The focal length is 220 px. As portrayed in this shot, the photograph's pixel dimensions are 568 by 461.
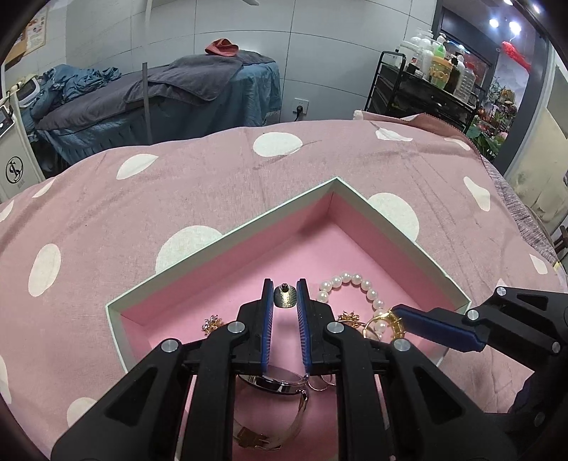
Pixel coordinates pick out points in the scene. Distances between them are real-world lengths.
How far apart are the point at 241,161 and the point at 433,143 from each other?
336 millimetres

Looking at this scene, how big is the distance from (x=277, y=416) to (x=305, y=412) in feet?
0.062

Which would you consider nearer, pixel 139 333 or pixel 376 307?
pixel 139 333

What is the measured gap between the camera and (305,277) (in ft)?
0.557

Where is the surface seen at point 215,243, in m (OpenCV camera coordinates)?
(-0.042, 0.009, 0.131)

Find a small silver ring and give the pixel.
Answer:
(284,297)

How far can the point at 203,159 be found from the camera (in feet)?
0.836

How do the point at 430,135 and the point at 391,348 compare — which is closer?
the point at 391,348

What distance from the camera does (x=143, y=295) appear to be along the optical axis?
0.113 metres

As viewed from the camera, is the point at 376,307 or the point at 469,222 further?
the point at 469,222

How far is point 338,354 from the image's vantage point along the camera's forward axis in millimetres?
68

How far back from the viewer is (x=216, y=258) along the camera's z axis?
0.141m

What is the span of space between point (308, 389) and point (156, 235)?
0.181 meters

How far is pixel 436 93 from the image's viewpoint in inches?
20.28

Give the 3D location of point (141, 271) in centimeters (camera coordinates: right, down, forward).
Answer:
(-12.2, 3.7, 15.6)

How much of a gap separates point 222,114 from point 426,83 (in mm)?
720

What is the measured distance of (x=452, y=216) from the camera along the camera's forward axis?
0.208m

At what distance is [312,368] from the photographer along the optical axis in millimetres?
66
